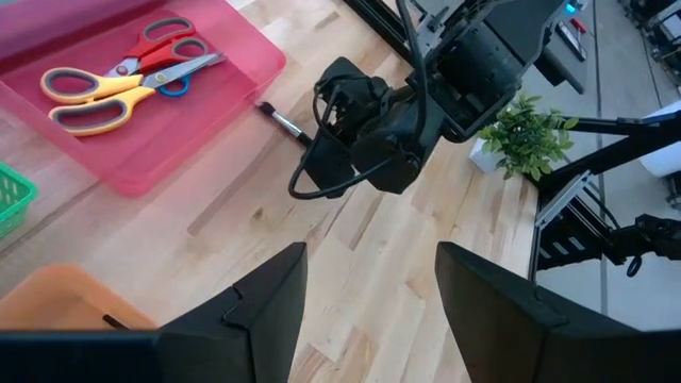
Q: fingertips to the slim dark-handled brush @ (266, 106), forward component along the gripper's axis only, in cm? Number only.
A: 39.0
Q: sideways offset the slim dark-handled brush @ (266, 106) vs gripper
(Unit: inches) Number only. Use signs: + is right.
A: -4.6
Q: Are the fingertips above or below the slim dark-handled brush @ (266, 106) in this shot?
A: below
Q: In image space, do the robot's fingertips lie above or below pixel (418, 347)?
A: above
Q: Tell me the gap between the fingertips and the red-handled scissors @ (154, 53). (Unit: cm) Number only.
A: 41.8
